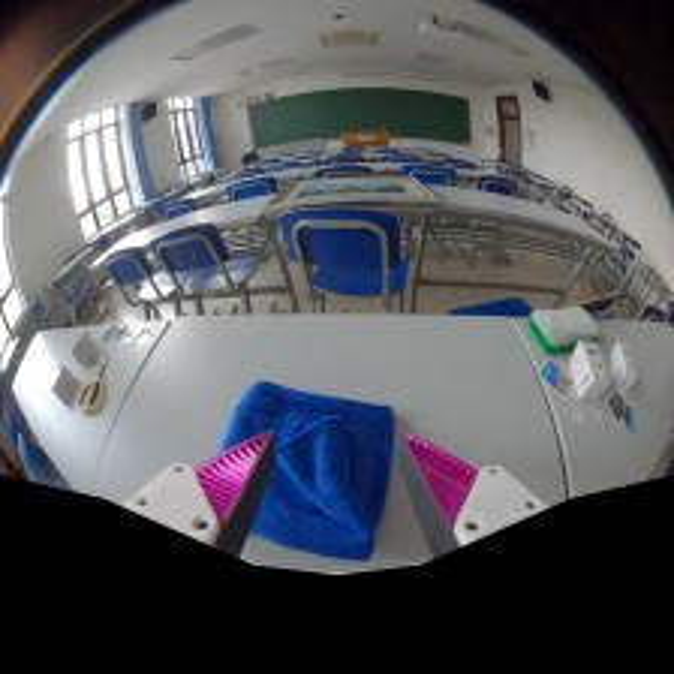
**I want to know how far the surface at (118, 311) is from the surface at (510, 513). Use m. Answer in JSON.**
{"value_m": 3.35}

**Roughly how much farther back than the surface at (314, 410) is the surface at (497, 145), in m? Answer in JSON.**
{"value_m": 3.72}

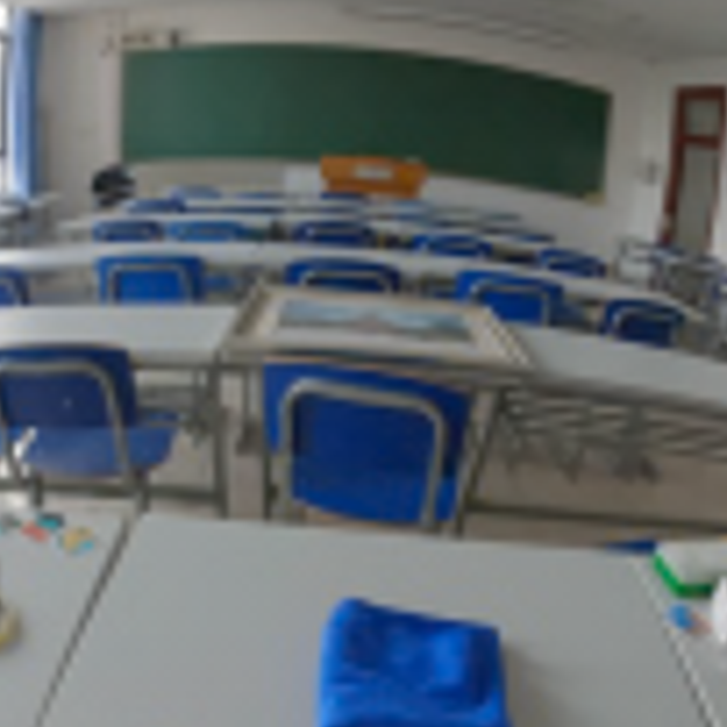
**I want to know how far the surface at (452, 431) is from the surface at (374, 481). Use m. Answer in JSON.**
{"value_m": 0.28}

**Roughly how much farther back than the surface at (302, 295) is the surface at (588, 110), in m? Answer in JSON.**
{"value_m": 4.81}

